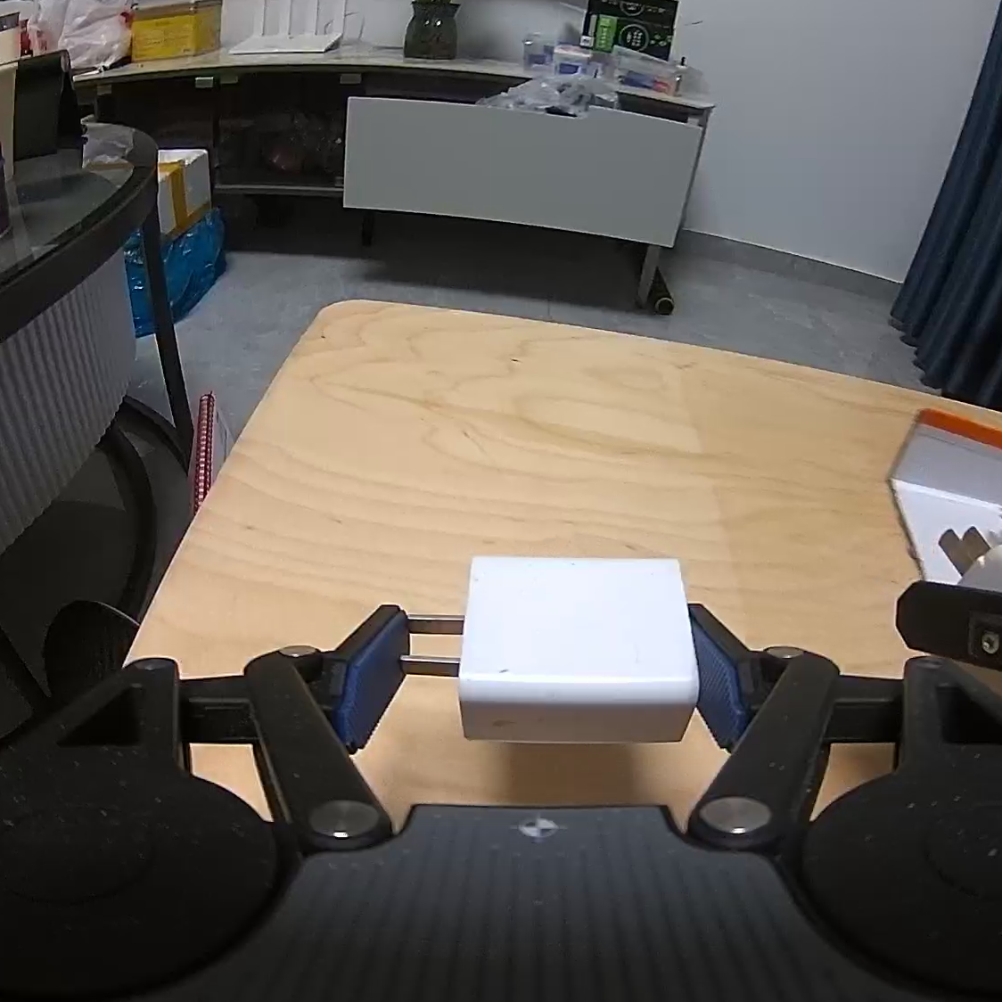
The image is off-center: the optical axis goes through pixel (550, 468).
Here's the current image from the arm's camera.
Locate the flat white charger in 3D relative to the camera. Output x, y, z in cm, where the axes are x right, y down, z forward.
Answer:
(0.7, 3.7, 13.5)
